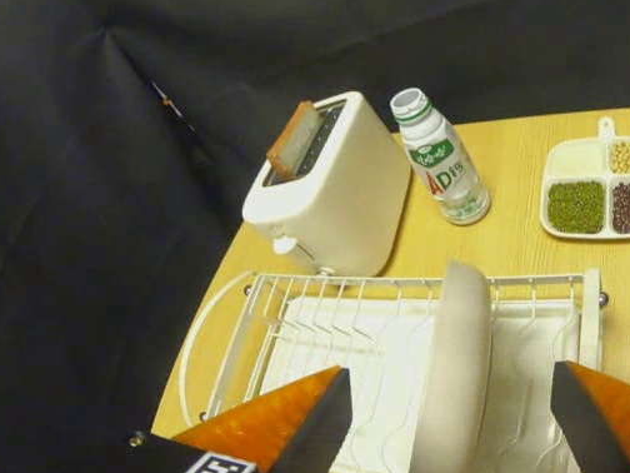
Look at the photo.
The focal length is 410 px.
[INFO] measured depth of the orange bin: no orange bin in this image
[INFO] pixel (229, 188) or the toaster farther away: pixel (229, 188)
